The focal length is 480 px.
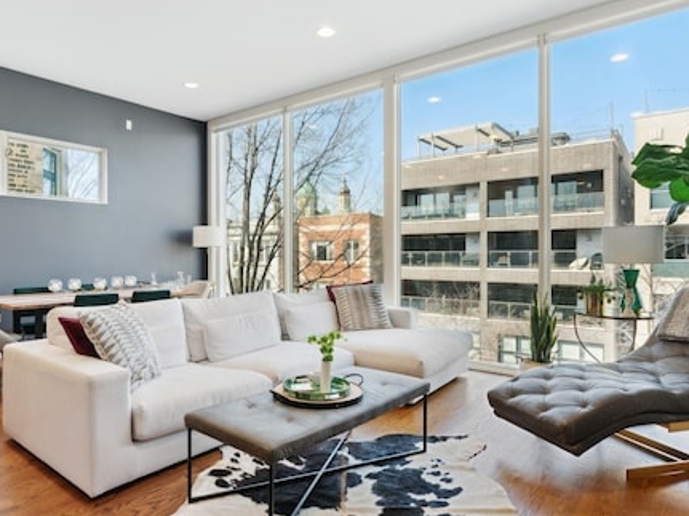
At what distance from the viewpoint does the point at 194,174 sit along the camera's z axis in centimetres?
656

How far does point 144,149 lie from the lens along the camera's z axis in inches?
233

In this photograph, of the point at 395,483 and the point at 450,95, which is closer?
the point at 395,483

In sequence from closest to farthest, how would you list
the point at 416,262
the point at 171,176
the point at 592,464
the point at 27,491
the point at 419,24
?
the point at 27,491
the point at 592,464
the point at 419,24
the point at 416,262
the point at 171,176

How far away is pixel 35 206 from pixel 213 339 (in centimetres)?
308

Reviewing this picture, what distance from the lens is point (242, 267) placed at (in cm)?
647

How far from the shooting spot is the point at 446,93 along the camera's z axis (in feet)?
15.8

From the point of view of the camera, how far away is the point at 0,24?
12.1 feet

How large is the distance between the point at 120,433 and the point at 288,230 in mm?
4006

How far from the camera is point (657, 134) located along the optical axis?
12.9 feet

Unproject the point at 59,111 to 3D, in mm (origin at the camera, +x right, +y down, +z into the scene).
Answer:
(-3135, -1618, 5030)

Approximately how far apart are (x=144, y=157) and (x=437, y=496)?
5.28 m

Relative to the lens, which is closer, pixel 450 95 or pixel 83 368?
pixel 83 368

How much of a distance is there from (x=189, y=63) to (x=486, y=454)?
14.0 ft

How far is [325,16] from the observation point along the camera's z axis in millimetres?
3896

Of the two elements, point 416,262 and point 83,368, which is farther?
point 416,262

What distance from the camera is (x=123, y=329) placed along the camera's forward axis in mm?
2471

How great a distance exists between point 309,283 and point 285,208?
987 millimetres

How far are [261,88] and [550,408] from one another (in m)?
4.55

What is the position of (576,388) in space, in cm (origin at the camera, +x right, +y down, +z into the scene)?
(115, 66, 257)

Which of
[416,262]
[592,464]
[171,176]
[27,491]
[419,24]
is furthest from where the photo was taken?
[171,176]

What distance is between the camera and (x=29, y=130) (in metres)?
4.77

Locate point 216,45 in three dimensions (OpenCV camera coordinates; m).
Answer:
(-1.18, -1.94, 4.32)
